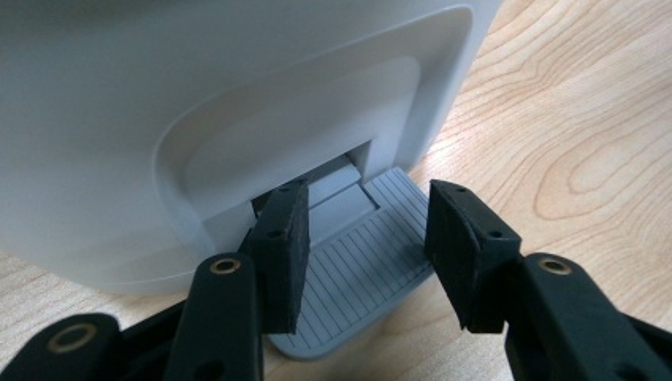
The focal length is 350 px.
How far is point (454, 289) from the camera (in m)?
0.080
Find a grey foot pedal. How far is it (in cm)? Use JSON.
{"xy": [370, 265], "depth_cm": 9.5}
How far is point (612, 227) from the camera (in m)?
0.130
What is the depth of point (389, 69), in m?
0.078
